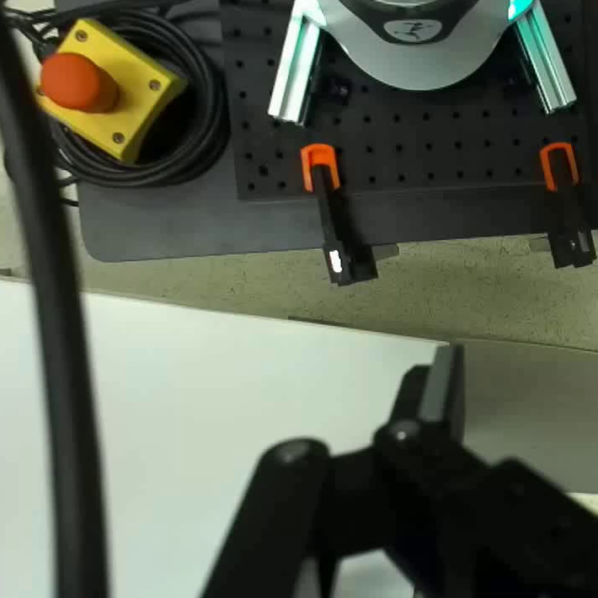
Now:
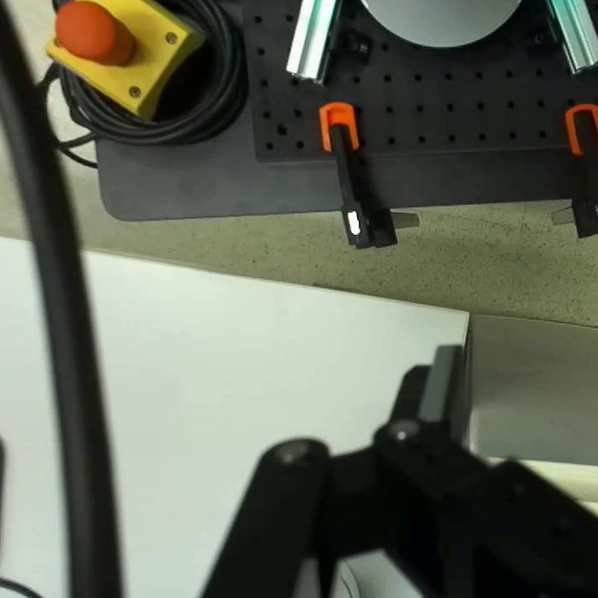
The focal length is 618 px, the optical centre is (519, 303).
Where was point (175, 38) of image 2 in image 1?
[158, 85]
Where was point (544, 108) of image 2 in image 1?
[519, 146]
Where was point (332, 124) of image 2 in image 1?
[313, 164]
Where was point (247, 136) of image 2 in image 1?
[229, 177]
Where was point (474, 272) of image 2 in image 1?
[454, 296]
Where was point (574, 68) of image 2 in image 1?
[548, 108]
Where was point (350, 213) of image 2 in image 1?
[332, 252]
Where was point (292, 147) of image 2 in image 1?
[274, 187]
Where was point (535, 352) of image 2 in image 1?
[515, 376]
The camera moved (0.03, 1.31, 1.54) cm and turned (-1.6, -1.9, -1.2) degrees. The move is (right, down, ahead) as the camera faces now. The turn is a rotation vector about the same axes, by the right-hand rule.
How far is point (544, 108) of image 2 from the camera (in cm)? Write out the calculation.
Same point in image 1: (519, 146)
Lens distortion: small
Without the rotation = (519, 146) rotated by (1.6, 1.9, 1.2) degrees = (543, 128)
Disparity in y = 128 - 108 = 20 px
Pixels from centre = 128 - 303 = -175 px
Depth = (focal length * move down - pixels from centre * move ahead) / disparity = (618 * 1.31 - (-175) * 1.54) / 20 = (809.58 - (-269.5)) / 20 = 1079.08 / 20 = 54.0 cm
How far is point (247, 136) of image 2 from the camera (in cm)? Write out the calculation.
Same point in image 1: (229, 177)
Lens distortion: small
Without the rotation = (229, 177) rotated by (1.6, 1.9, 1.2) degrees = (255, 155)
Disparity in y = 155 - 136 = 19 px
Pixels from centre = 155 - 303 = -148 px
Depth = (focal length * move down - pixels from centre * move ahead) / disparity = (618 * 1.31 - (-148) * 1.54) / 19 = (809.58 - (-227.92)) / 19 = 1037.5 / 19 = 54.6 cm
